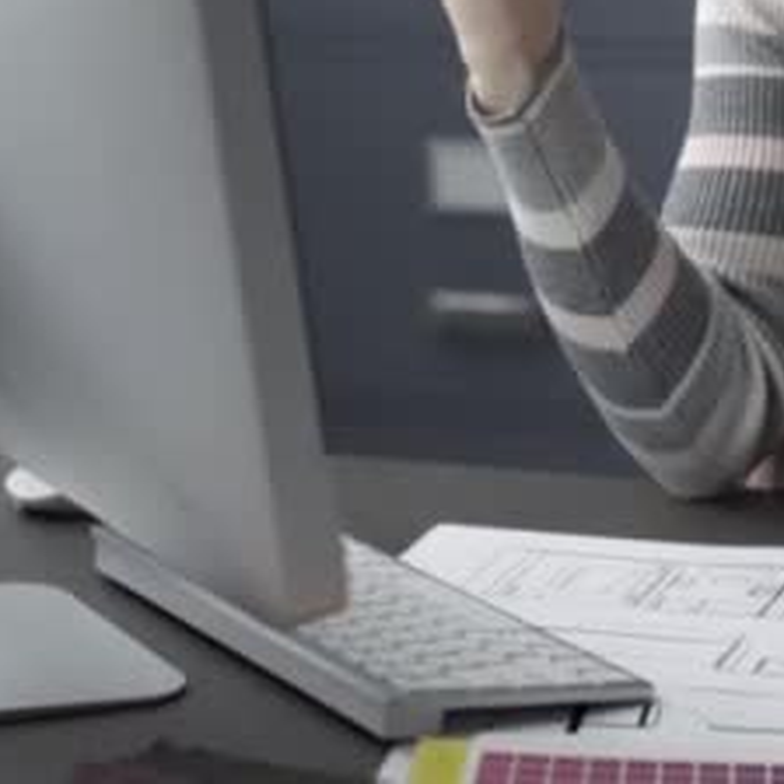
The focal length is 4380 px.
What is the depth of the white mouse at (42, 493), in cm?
227.2
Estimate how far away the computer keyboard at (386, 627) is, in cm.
201.9
